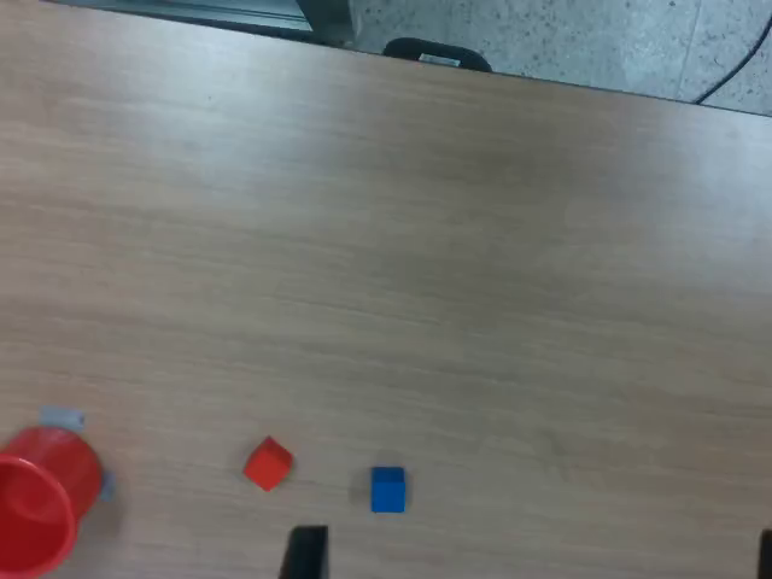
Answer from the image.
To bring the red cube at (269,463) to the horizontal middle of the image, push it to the right.
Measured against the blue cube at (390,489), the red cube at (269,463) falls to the left in the image.
